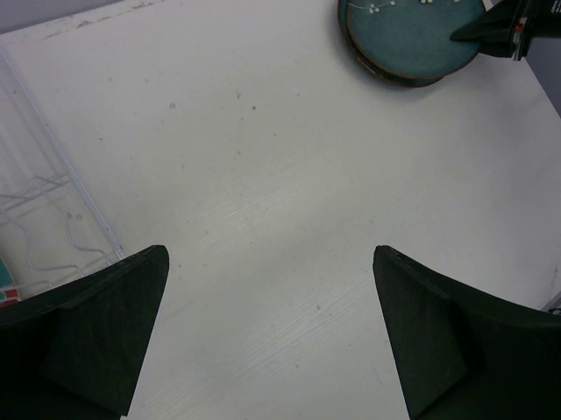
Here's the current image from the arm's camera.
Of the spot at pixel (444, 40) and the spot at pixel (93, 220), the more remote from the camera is the spot at pixel (444, 40).
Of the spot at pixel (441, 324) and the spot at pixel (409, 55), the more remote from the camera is the spot at pixel (409, 55).
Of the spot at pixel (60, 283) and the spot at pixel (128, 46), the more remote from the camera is the spot at pixel (128, 46).
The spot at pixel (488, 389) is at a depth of 0.069 meters.
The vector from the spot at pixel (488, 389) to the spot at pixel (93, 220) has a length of 0.421 meters.
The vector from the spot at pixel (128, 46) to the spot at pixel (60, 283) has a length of 0.306 meters.
